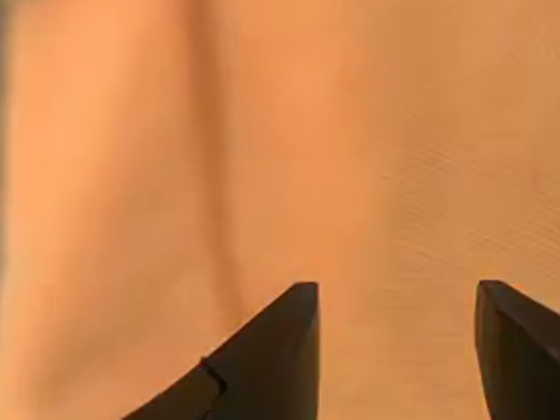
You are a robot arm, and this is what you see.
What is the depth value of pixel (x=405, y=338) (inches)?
About 5.5 in
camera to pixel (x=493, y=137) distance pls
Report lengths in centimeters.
About 12.7 cm
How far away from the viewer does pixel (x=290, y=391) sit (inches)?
About 3.0 in
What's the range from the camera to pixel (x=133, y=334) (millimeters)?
About 167 mm
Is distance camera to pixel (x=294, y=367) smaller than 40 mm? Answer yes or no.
No
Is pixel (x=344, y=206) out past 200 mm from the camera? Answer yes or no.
No
